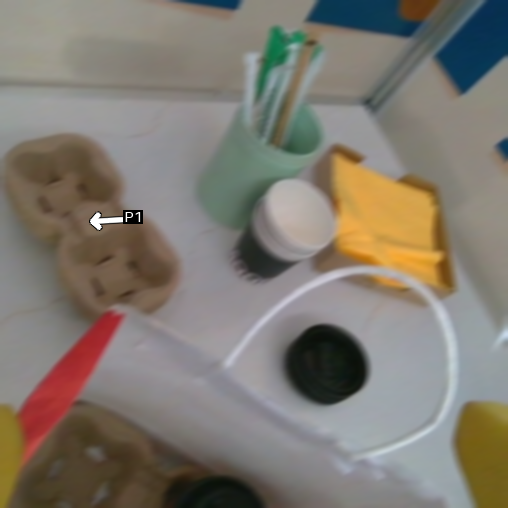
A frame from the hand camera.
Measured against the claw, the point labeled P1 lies left.
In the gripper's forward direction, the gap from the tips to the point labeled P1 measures 33 centimetres.
